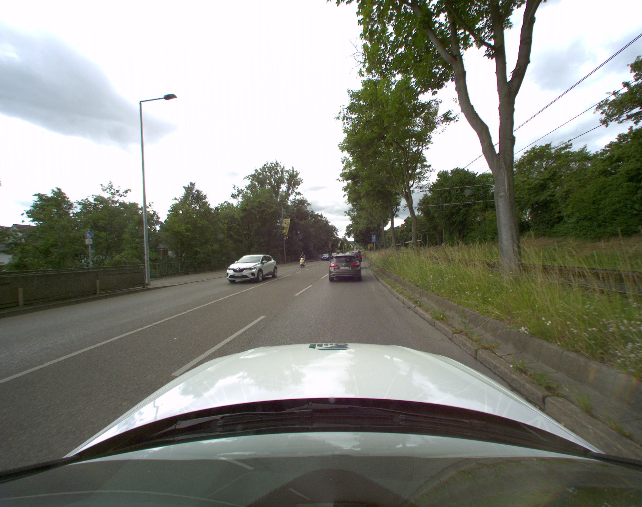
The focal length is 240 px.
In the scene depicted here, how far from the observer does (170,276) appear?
1985cm

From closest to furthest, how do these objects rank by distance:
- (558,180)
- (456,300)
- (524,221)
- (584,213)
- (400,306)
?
(456,300) → (400,306) → (584,213) → (558,180) → (524,221)

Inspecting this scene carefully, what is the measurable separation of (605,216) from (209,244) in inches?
1283

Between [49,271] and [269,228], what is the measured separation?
29698mm

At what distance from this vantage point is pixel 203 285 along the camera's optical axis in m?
12.3

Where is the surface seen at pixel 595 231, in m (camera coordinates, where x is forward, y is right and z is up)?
(16.94, 19.02, 1.44)

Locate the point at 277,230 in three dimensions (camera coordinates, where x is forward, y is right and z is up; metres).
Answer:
(36.99, -7.41, 3.28)

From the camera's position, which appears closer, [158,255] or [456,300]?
[456,300]

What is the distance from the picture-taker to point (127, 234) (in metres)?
19.6

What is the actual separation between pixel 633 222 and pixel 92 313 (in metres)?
26.6

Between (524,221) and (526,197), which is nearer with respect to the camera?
(526,197)

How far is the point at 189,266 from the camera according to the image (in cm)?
2261

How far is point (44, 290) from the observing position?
7566mm

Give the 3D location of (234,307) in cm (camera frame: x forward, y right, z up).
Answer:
(697, -263, -159)

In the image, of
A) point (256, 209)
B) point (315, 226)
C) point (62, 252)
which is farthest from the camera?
point (315, 226)

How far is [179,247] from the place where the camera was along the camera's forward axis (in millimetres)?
24118

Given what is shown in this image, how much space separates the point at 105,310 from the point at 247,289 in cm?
471

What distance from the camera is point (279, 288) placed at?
10.7m

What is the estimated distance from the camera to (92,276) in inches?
355

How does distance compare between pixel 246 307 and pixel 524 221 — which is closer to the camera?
pixel 246 307

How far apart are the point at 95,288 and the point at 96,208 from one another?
19211mm

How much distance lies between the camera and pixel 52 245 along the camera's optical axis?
60.8 feet

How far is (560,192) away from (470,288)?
23319 mm
